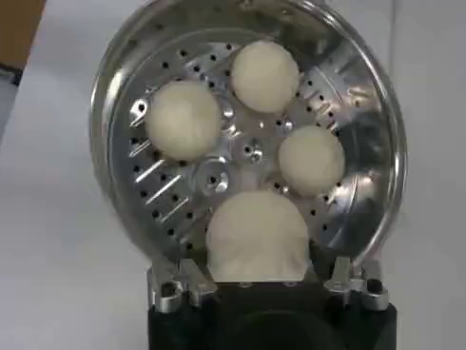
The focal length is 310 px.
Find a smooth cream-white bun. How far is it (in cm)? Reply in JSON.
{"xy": [183, 117], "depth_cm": 27.9}
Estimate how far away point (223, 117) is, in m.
0.337
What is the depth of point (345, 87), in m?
0.355
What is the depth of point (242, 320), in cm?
10.8
